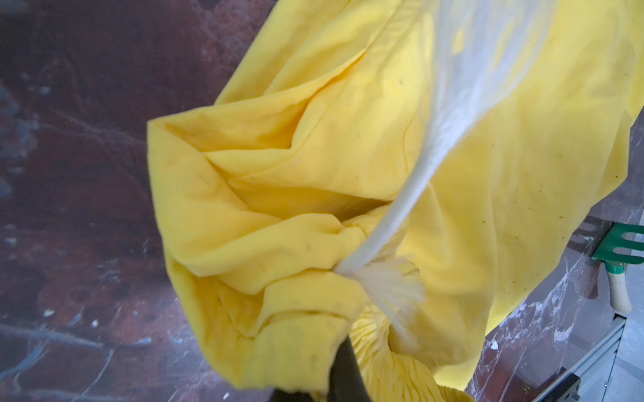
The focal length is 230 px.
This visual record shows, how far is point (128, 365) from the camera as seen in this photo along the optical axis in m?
0.11

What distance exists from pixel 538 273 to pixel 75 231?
0.35 metres

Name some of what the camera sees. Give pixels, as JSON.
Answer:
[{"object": "drawstring", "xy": [400, 215]}, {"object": "waistband", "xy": [393, 372]}]

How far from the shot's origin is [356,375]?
0.06m

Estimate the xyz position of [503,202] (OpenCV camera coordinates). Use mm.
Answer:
(157, 2, 192)

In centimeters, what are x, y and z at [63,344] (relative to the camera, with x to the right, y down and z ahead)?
(-10.8, 5.7, 9.4)

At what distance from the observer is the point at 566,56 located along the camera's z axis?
0.591ft

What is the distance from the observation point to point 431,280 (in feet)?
0.53

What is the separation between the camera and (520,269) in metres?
0.21

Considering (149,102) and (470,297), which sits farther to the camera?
(470,297)

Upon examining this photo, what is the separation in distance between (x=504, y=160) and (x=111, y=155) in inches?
9.77

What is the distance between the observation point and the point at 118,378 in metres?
0.10

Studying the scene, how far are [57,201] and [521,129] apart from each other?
28.5 cm

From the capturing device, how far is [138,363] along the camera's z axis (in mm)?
107

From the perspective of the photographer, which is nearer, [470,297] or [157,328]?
[157,328]

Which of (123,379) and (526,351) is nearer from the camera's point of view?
(123,379)

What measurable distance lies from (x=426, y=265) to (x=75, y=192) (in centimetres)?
19.0

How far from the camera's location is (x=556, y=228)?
0.715 feet
